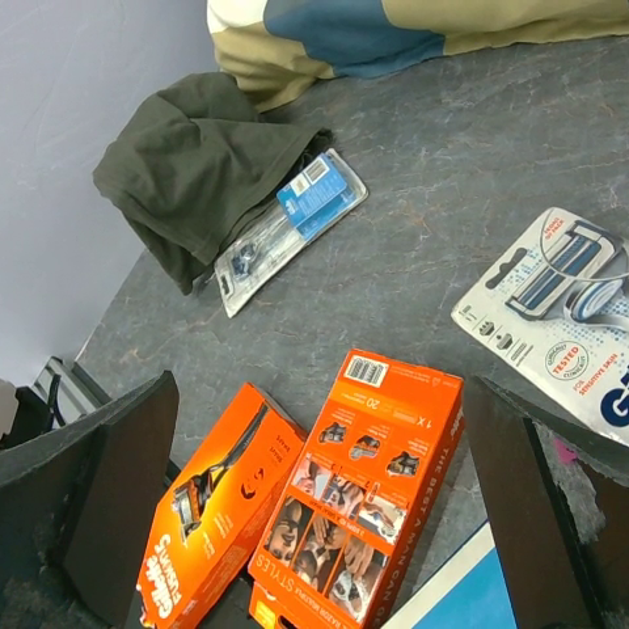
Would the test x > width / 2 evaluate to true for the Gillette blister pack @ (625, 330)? yes
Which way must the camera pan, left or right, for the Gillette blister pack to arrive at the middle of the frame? right
